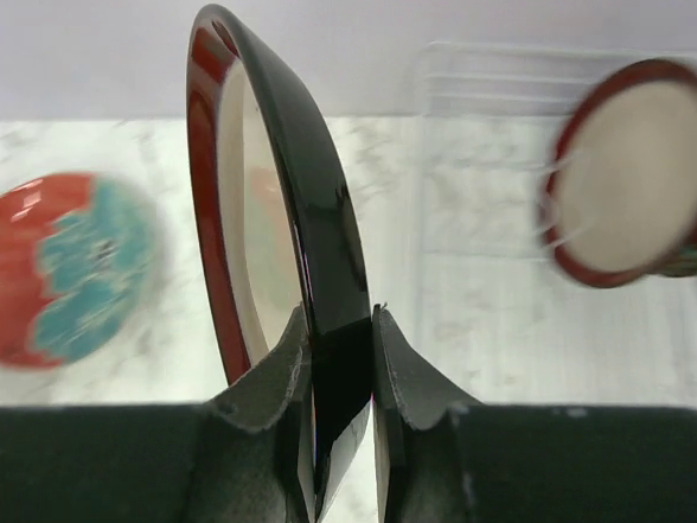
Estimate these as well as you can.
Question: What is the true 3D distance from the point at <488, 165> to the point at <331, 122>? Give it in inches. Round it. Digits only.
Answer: 8

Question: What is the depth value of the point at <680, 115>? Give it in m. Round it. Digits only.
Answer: 0.35

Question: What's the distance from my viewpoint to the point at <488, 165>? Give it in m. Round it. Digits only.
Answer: 0.53

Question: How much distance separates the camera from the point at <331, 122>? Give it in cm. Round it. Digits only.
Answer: 56

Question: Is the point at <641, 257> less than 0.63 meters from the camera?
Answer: Yes

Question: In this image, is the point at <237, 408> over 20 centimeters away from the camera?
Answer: No

